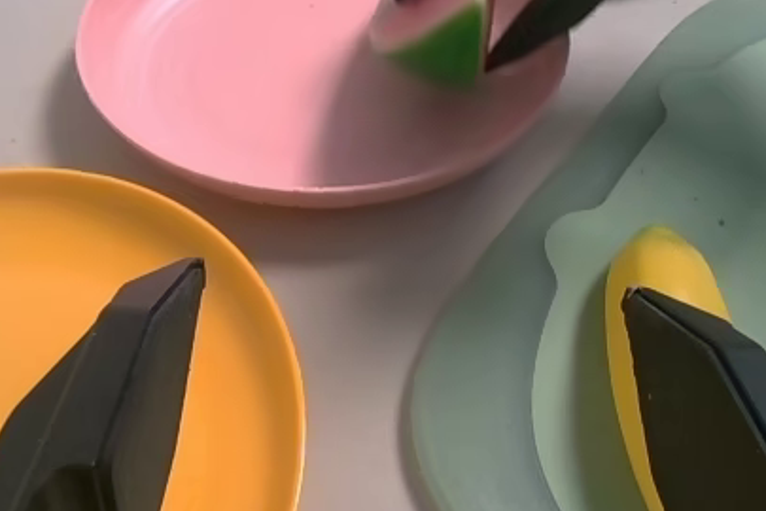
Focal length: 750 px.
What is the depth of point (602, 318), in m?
0.24
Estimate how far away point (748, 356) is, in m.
0.10
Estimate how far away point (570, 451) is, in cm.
21.6
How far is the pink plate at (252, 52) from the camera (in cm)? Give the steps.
Physical size ≈ 19.6 cm
Edge pixels: (76, 52), (568, 52)
Size in the image = 568 − 76 = 492 px
Depth = focal length × physical size / size in the image = 750 × 19.6 / 492 = 29.9 cm
